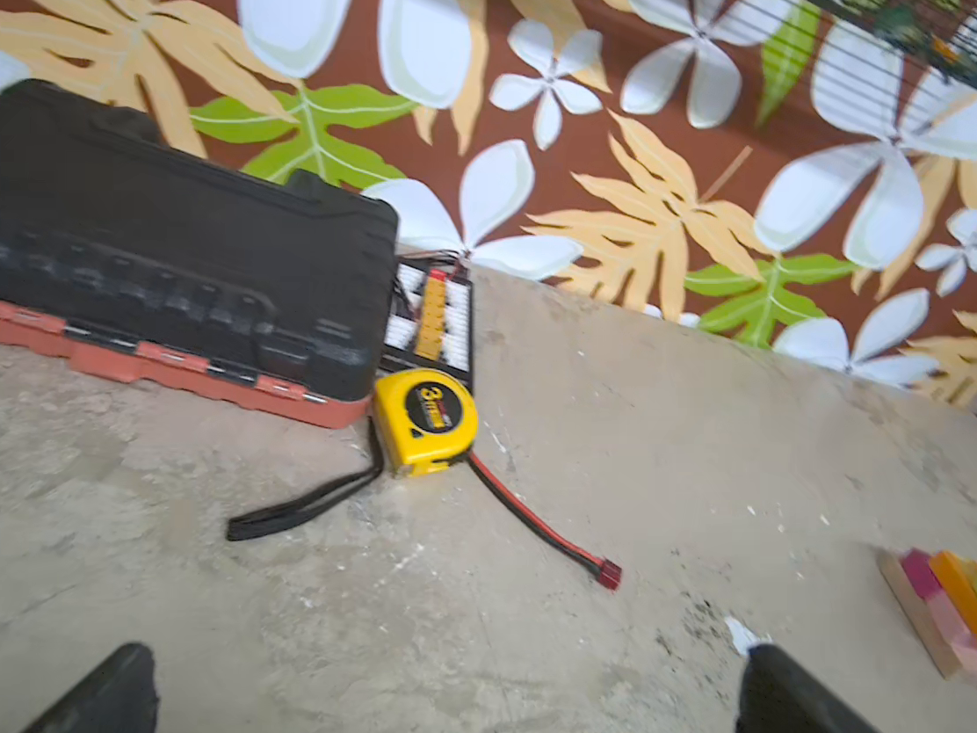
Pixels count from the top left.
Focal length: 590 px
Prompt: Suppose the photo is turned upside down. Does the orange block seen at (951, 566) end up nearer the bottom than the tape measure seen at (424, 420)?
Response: no

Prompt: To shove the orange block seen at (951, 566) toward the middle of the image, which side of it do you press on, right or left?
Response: right

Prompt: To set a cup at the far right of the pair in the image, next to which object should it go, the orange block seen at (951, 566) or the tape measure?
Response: the orange block

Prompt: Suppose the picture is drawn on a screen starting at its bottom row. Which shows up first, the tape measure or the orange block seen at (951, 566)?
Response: the orange block

